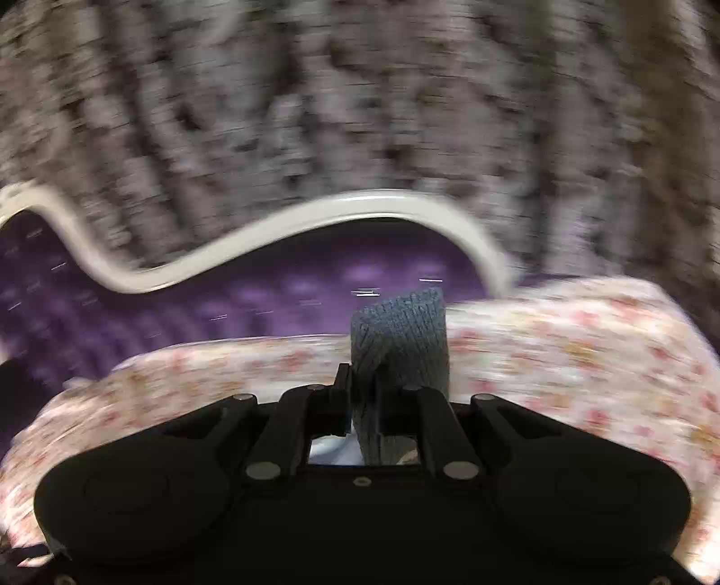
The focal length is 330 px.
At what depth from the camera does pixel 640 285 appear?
37.0 cm

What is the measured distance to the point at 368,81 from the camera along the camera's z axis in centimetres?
43.1

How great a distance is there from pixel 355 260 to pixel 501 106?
328 mm

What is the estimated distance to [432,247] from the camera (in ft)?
1.700

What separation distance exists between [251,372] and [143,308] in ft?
1.095

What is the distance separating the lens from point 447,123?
433mm

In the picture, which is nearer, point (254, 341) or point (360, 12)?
point (360, 12)

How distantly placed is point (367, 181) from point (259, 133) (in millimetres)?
189

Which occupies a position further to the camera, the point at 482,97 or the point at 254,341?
the point at 254,341

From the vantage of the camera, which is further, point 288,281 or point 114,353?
point 114,353

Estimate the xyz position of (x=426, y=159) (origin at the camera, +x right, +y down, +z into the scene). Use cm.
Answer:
(9.6, -20.8, 48.2)

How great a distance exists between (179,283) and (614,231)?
32.44 inches

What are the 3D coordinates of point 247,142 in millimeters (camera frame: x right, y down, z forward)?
(-183, -238, 467)

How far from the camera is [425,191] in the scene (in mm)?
514

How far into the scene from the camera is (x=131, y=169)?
48.5 cm

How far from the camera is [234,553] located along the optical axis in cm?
3.6

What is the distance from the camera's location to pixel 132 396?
0.502 metres
